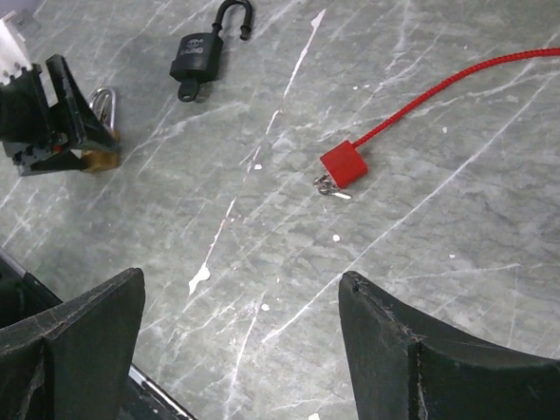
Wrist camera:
The range from the camera to the black padlock @ (196,64) is 45.3 centimeters.
Compared with the fingertips, the black padlock @ (196,64) sits off to the side by 6.4 centimeters left.
